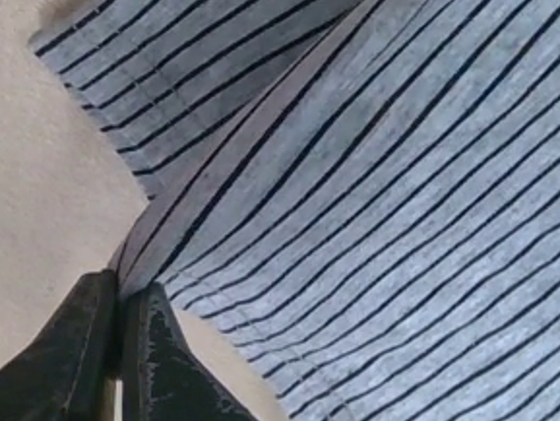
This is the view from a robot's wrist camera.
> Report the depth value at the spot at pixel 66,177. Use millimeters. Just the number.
189
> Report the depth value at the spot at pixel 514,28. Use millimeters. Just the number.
164
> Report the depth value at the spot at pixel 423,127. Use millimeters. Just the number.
172
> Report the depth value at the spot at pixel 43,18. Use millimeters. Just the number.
169
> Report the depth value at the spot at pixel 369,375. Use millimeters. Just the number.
211
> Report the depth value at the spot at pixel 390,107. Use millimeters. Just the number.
169
